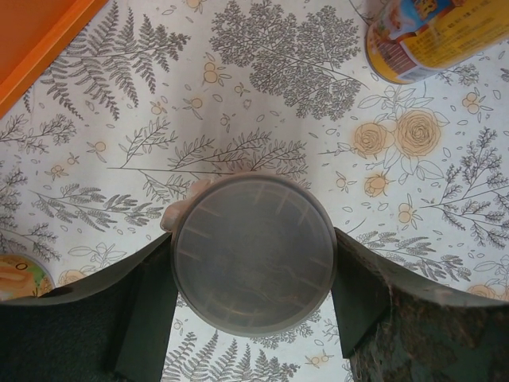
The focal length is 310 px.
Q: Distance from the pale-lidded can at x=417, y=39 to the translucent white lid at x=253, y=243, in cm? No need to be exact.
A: 17 cm
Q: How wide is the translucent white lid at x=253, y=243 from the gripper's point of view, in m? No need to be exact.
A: 0.06 m
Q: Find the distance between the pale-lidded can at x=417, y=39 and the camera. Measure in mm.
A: 193 mm
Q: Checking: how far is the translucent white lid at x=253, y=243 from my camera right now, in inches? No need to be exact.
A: 5 in
